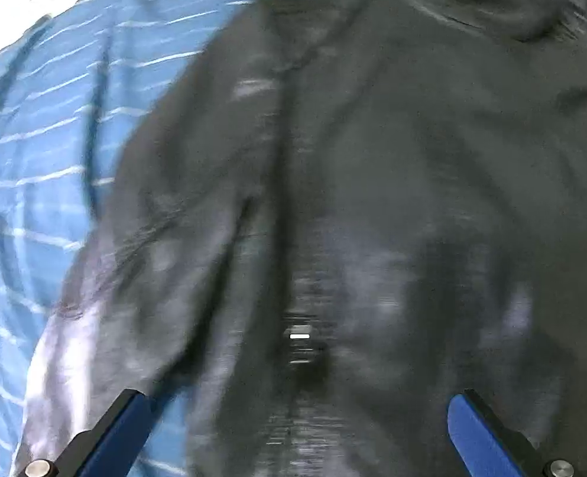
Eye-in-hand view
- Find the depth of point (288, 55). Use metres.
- about 0.229 m
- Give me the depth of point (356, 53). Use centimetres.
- about 22.2 cm
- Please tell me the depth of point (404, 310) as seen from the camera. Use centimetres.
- about 18.1 cm
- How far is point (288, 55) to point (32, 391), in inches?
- about 13.1 in
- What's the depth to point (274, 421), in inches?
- about 7.3 in
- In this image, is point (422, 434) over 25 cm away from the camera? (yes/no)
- no
